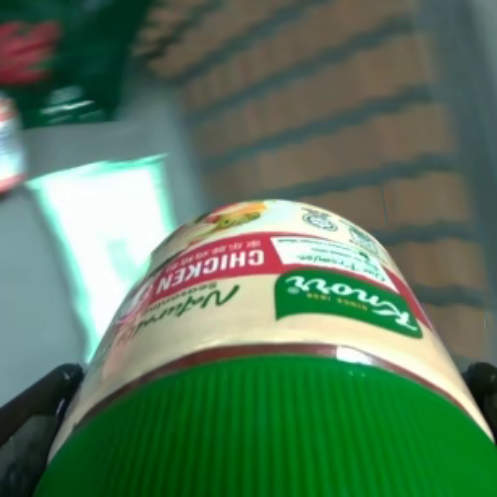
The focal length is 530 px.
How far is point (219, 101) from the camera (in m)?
0.36
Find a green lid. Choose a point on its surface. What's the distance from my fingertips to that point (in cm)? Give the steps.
Where the fingertips would meet: pixel (273, 392), depth ≈ 9.5 cm
Green lid: pixel (271, 424), depth ≈ 5.7 cm
Ahead = object depth − fingertip depth = 5.7 − 9.5 = -3.8 cm
Right of the fingertips ≈ 0.0 cm
Down from the fingertips ≈ -1.0 cm
Distance = √(ahead² + right² + down²) = √((-3.8)² + 0.0² + (-1.0)²) = 3.9 cm
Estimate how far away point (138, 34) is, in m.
0.32
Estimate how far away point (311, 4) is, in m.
0.28
